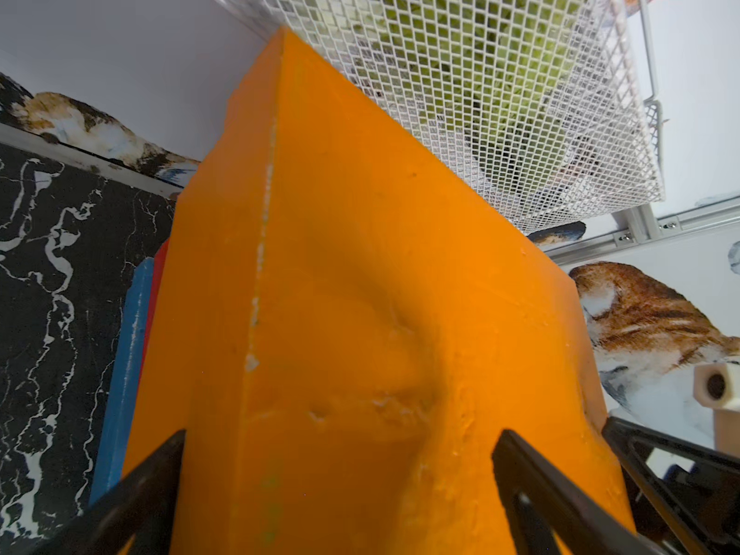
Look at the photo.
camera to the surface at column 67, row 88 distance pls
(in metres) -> Roughly 0.286 metres
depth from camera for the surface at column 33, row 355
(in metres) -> Roughly 0.265 metres
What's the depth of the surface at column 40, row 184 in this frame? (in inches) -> Roughly 11.5 inches
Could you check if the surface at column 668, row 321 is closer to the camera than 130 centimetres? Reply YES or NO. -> YES
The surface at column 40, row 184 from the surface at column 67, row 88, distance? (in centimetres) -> Roughly 9.5 centimetres
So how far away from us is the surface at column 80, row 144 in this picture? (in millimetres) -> Roughly 333 millimetres
